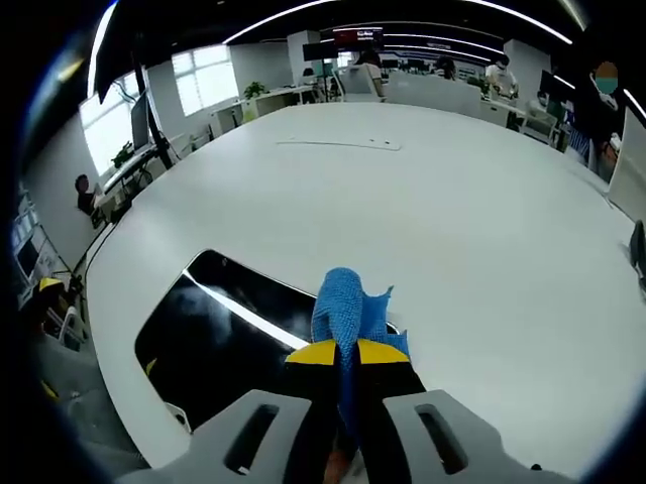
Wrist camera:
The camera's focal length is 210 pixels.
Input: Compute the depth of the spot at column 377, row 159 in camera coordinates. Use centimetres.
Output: approx. 33.1 centimetres
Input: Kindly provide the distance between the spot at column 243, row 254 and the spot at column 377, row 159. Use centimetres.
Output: approx. 25.7 centimetres
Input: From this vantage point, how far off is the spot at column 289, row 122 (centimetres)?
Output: approx. 63.0 centimetres
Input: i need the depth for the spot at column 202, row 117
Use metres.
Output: approx. 3.496 metres
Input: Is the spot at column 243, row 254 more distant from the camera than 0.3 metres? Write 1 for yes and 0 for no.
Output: 0
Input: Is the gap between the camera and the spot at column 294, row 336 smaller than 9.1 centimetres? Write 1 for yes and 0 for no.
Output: 0
